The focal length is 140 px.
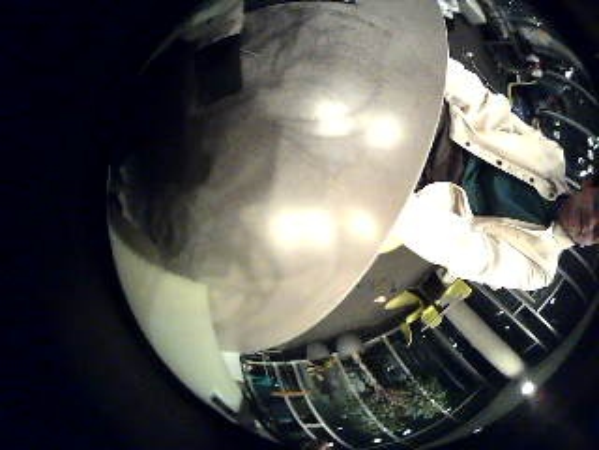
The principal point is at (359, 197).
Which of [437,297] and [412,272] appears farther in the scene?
[437,297]

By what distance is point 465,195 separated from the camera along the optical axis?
31.1 centimetres

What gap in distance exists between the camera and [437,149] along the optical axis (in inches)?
13.15

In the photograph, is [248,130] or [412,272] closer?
[248,130]

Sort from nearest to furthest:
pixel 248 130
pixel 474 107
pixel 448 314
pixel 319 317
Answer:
pixel 248 130 → pixel 319 317 → pixel 474 107 → pixel 448 314

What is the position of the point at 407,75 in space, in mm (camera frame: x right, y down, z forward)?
(29, -76, 66)

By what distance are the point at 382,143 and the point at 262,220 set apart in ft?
0.260

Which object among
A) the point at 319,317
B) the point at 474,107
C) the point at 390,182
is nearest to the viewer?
the point at 390,182

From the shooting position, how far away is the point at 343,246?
9.5 cm

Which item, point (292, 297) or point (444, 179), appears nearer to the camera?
point (292, 297)

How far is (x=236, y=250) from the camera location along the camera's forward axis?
63 millimetres

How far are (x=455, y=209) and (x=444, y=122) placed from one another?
234 mm

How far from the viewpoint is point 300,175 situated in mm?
66

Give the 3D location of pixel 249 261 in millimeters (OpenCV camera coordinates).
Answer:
(-69, 40, 69)

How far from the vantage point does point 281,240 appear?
7.4 cm

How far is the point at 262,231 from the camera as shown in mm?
67

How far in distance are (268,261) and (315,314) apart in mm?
94

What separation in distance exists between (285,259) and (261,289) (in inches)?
1.56

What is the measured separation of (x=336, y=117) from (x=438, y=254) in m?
0.246

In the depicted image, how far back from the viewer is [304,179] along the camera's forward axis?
0.067 m

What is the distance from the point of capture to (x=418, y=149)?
9.0 cm

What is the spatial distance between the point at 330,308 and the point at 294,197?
12.3cm

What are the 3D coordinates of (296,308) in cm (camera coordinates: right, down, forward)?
(-5.9, 10.3, 10.3)
